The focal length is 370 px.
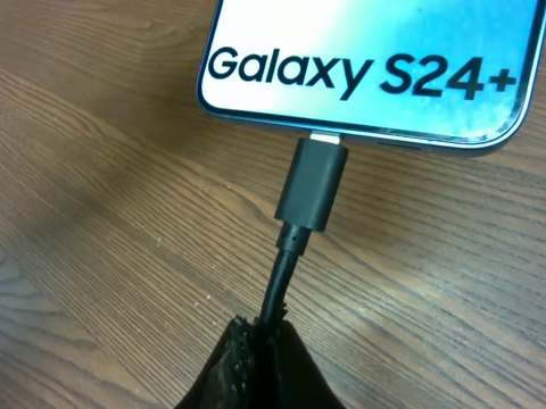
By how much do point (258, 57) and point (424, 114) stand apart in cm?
4.2

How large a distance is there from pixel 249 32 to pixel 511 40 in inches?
2.27

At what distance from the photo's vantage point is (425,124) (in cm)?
7.6

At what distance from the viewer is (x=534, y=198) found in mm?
235

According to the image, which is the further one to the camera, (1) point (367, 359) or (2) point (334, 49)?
(1) point (367, 359)

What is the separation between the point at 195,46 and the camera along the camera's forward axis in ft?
1.22

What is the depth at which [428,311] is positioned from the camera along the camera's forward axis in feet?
0.76

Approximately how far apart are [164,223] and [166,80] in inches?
6.01

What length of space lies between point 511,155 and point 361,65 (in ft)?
0.71

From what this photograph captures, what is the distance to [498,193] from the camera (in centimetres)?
24.3

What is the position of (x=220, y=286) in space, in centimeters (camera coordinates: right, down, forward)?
(-4.0, 6.1, 27.5)

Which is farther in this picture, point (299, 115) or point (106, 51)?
point (106, 51)

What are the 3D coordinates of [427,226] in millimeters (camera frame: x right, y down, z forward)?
(103, 15, 248)

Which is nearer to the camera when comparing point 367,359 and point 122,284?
point 367,359

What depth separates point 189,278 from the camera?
0.28 metres

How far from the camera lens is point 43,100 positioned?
1.352ft

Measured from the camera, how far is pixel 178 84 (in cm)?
35.9

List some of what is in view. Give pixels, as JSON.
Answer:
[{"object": "black charger cable", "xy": [275, 289]}]
